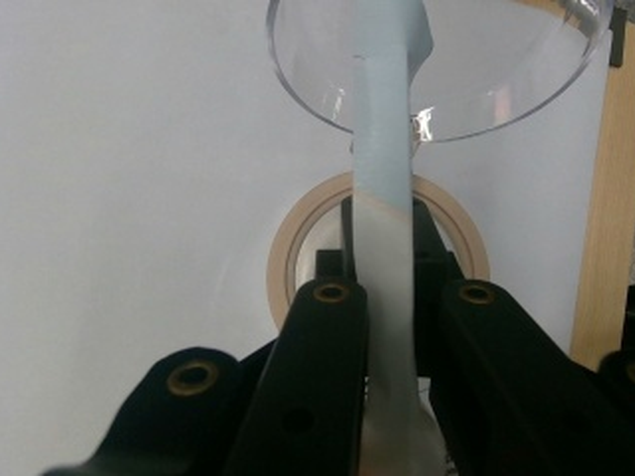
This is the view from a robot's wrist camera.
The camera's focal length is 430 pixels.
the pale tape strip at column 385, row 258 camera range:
8.7 cm
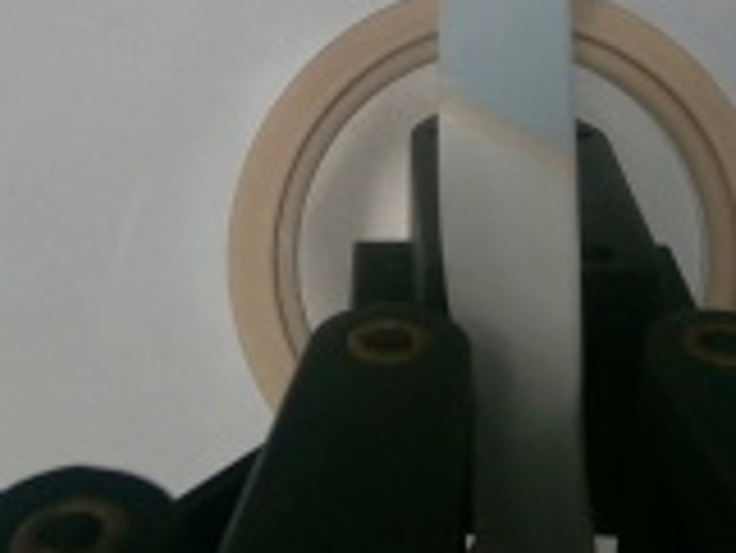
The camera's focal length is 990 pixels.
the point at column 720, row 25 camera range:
23.6 cm
